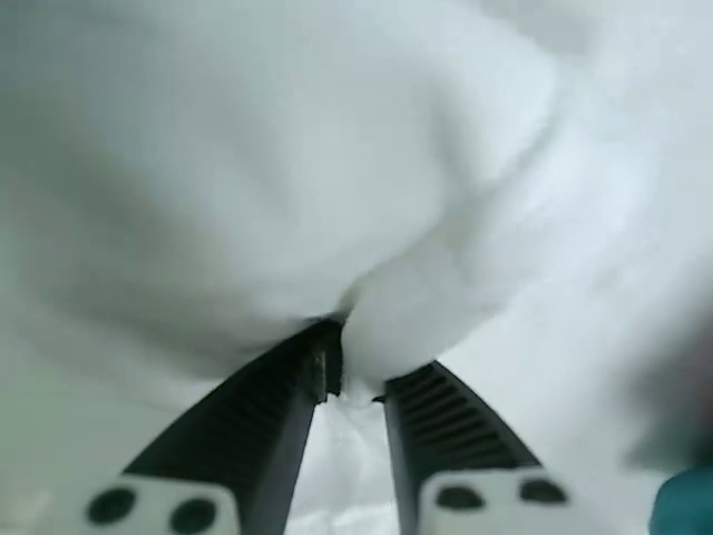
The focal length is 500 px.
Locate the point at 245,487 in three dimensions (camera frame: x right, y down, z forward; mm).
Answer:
(-19, 35, 80)

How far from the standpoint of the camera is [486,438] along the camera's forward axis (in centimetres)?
9.1

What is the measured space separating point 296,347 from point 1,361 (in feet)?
0.312

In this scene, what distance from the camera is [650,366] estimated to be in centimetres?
12.5

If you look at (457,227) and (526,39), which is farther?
(457,227)

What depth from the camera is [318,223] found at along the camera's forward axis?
109mm

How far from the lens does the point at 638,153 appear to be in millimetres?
93

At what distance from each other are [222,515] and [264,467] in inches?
0.50

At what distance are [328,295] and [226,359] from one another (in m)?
0.038

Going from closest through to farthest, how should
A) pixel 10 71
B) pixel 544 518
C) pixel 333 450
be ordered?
1. pixel 544 518
2. pixel 10 71
3. pixel 333 450

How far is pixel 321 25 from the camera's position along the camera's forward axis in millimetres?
84

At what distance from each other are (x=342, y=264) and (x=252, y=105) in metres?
0.040

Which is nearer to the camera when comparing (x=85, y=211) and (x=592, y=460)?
(x=85, y=211)

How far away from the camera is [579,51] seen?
0.272ft

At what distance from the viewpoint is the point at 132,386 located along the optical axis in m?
0.148

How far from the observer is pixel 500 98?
8.9cm

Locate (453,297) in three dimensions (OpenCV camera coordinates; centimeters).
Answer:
(2.0, 0.7, 11.7)

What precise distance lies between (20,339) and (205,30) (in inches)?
4.18

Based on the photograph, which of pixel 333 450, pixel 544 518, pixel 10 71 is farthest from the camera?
pixel 333 450

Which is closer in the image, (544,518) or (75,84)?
(544,518)

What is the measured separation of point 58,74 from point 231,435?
0.074 meters

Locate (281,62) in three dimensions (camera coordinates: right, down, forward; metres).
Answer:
(-0.015, -0.036, 0.089)

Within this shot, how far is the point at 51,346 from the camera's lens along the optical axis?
14.0 centimetres
